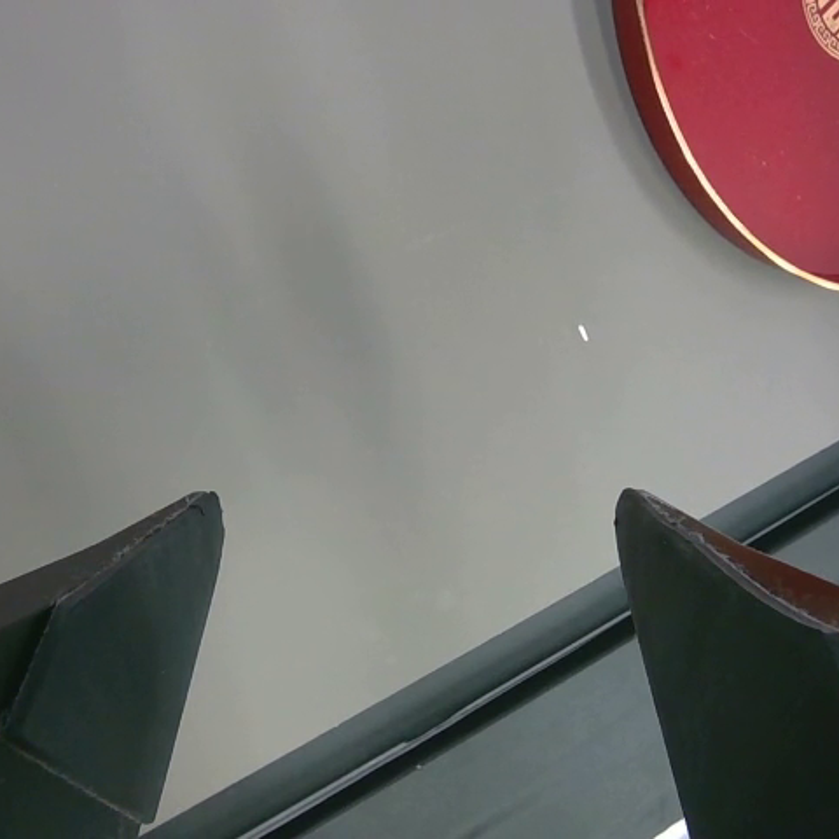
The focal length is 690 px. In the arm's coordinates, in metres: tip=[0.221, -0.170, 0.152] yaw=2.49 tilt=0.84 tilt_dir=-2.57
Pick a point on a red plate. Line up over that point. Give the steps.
Red plate: pixel (801, 117)
Spot straight below the gripper: (303, 437)
Offset right in the image ≈ 0.251 m
Offset up in the image ≈ 0.150 m
Image right, in the arm's axes = (cos(yaw), sin(yaw)) = (cos(2.49), sin(2.49)) = (-0.795, 0.606)
Image up, in the arm's axes = (-sin(yaw), cos(yaw)) = (-0.606, -0.795)
Move = offset right × image right + offset up × image up = 0.251 × (-0.795, 0.606) + 0.150 × (-0.606, -0.795) = (-0.290, 0.033) m
Target = tip + move = (0.221, -0.170) + (-0.290, 0.033) = (-0.069, -0.137) m
Length of the move = √((-0.290)² + 0.033²) = 0.292 m
Lined up before the move (within 0.02 m)? 0.292 ≥ 0.02, so no
